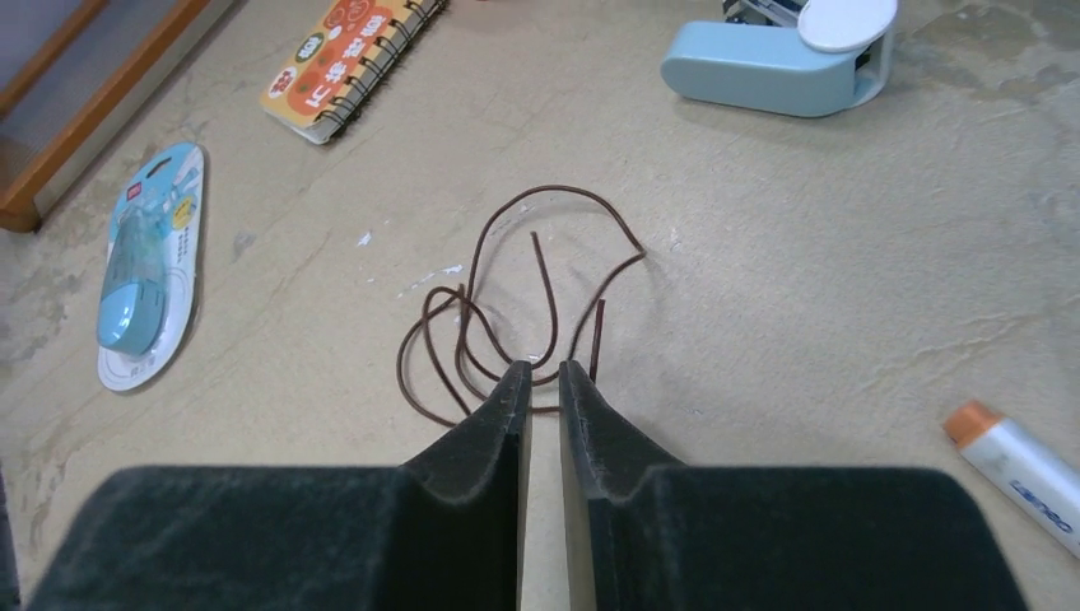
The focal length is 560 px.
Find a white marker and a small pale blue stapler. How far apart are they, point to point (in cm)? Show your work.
White marker: pixel (1018, 463), depth ~ 11.7 cm
Small pale blue stapler: pixel (792, 60), depth ~ 16.4 cm
Offset across the image ~ 11.2 cm
Depth offset = 16.4 - 11.7 = 4.7 cm
Distance = sqrt(offset across the image**2 + depth offset**2) = sqrt(11.2**2 + 4.7**2) = 12.1 cm
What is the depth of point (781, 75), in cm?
16.7
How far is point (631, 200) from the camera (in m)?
0.197
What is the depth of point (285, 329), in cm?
24.5
